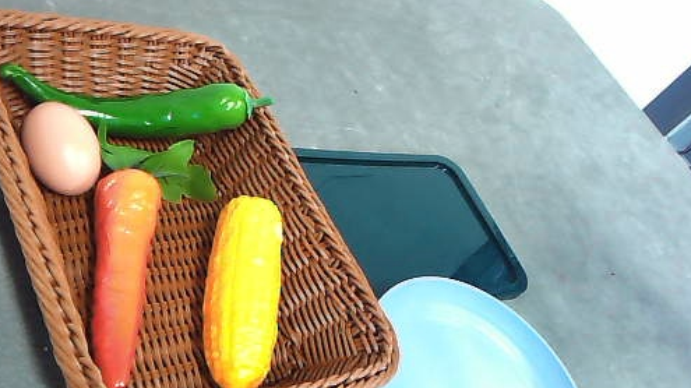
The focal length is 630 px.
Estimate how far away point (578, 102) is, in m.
0.905
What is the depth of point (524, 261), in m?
0.617
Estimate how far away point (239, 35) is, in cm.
61.8
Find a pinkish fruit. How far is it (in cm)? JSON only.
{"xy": [60, 147], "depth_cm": 37.2}
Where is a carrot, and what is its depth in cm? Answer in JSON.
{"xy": [122, 268], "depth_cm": 35.2}
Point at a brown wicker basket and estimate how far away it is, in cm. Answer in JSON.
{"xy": [359, 367], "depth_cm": 36.3}
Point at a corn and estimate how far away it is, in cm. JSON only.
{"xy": [242, 293], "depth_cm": 36.3}
